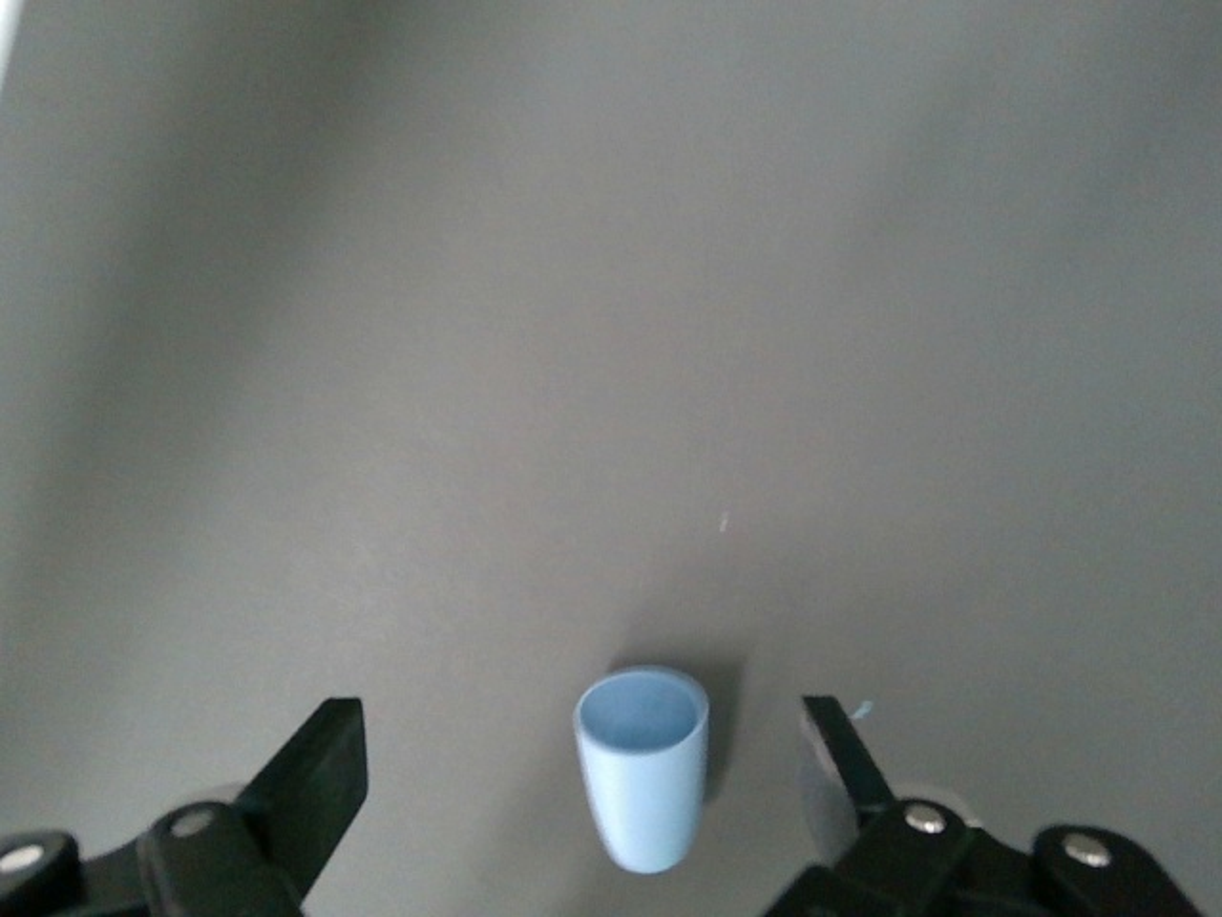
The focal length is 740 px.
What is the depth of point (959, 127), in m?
0.381
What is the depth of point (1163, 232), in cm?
38.4
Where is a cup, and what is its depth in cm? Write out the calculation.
Location: (644, 768)
Edge pixels: (641, 665), (641, 874)
Apparent span = 874 - 665 = 209 px
True span ≈ 12.9 cm
Depth = focal length · true span / apparent span = 740 · 12.9 / 209 = 45.7 cm
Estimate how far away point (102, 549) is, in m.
0.497
